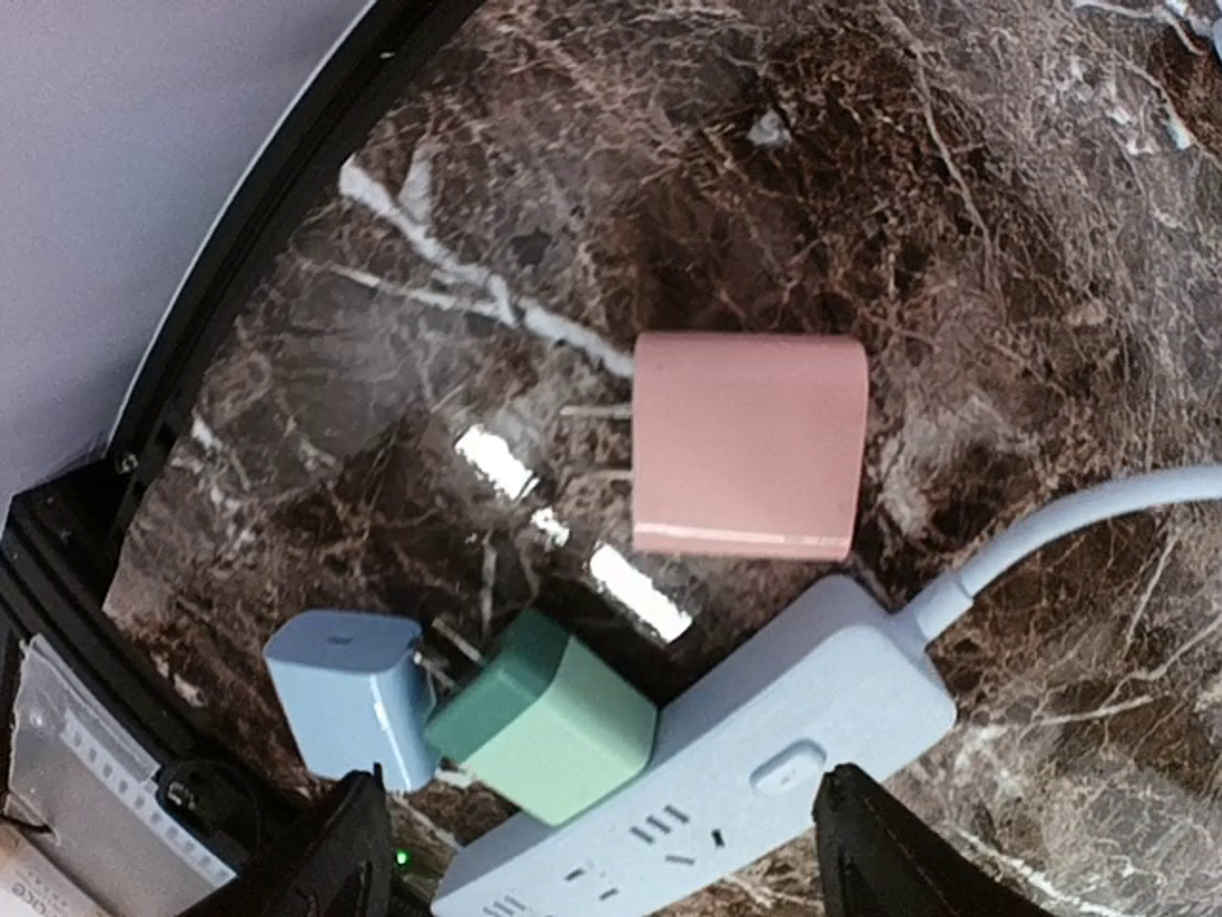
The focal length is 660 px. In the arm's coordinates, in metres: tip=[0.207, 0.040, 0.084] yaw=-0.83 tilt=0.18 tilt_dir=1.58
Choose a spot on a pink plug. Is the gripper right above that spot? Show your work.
Pink plug: pixel (747, 446)
Going straight down, the gripper lands at: (645, 600)
Gap right in the image ≈ 0.021 m
Gap up in the image ≈ 0.048 m
Image right, in the arm's axes = (cos(yaw), sin(yaw)) = (cos(-0.83), sin(-0.83)) = (0.675, -0.738)
Image up, in the arm's axes = (-sin(yaw), cos(yaw)) = (0.738, 0.675)
Move = gap right × image right + gap up × image up = 0.021 × (0.675, -0.738) + 0.048 × (0.738, 0.675) = (0.050, 0.017) m
New position = tip + move = (0.207, 0.040) + (0.050, 0.017) = (0.257, 0.057) m
Distance to move = √(0.050² + 0.017²) = 0.053 m
Lined up (within 0.02 m)? 0.053 ≥ 0.02, so no
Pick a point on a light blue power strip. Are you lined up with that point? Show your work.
Light blue power strip: pixel (736, 767)
Going straight down, the gripper lands at: (645, 600)
Gap right in the image ≈ 0.023 m
Gap up in the image ≈ -0.028 m
Image right, in the arm's axes = (cos(yaw), sin(yaw)) = (cos(-0.83), sin(-0.83)) = (0.675, -0.738)
Image up, in the arm's axes = (-sin(yaw), cos(yaw)) = (0.738, 0.675)
Move = gap right × image right + gap up × image up = 0.023 × (0.675, -0.738) + (-0.028) × (0.738, 0.675) = (-0.005, -0.036) m
New position = tip + move = (0.207, 0.040) + (-0.005, -0.036) = (0.202, 0.004) m
Distance to move = √((-0.005)² + (-0.036)²) = 0.036 m
Lined up (within 0.02 m)? 0.036 ≥ 0.02, so no
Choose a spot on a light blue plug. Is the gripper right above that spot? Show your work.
Light blue plug: pixel (348, 698)
Going straight down, the gripper lands at: (645, 600)
Gap right in the image ≈ -0.071 m
Gap up in the image ≈ -0.020 m
Image right, in the arm's axes = (cos(yaw), sin(yaw)) = (cos(-0.83), sin(-0.83)) = (0.675, -0.738)
Image up, in the arm's axes = (-sin(yaw), cos(yaw)) = (0.738, 0.675)
Move = gap right × image right + gap up × image up = -0.071 × (0.675, -0.738) + (-0.020) × (0.738, 0.675) = (-0.063, 0.039) m
New position = tip + move = (0.207, 0.040) + (-0.063, 0.039) = (0.144, 0.079) m
Distance to move = √((-0.063)² + 0.039²) = 0.074 m
Lined up (within 0.02 m)? 0.074 ≥ 0.02, so no
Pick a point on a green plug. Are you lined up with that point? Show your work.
Green plug: pixel (545, 717)
Going straight down, the gripper lands at: (645, 600)
Gap right in the image ≈ -0.020 m
Gap up in the image ≈ -0.018 m
Image right, in the arm's axes = (cos(yaw), sin(yaw)) = (cos(-0.83), sin(-0.83)) = (0.675, -0.738)
Image up, in the arm's axes = (-sin(yaw), cos(yaw)) = (0.738, 0.675)
Move = gap right × image right + gap up × image up = -0.020 × (0.675, -0.738) + (-0.018) × (0.738, 0.675) = (-0.027, 0.003) m
New position = tip + move = (0.207, 0.040) + (-0.027, 0.003) = (0.180, 0.043) m
Distance to move = √((-0.027)² + 0.003²) = 0.027 m
Lined up (within 0.02 m)? 0.027 ≥ 0.02, so no
